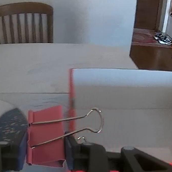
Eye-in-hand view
### How far would I have to move to get from the wooden chair at <21, 23> to the red binder clip at <46, 136> in a straight line? A rough figure will do. Don't use digits.
One hundred twenty-eight centimetres.

### Under 9 centimetres from the camera, the red binder clip at <46, 136>?
Nope.

### Okay, the wooden chair at <21, 23> versus the surface at <135, 94>: which one's closer to the camera?
The surface at <135, 94>.

### How big is the depth gap between the surface at <6, 36> and the surface at <61, 141>? A rough figure will do. Don't use digits.
One hundred thirteen centimetres.

### Where along the depth axis is the surface at <19, 48>, counting from the camera? A rough figure will do. Don't use digits.
Sixty-six centimetres.

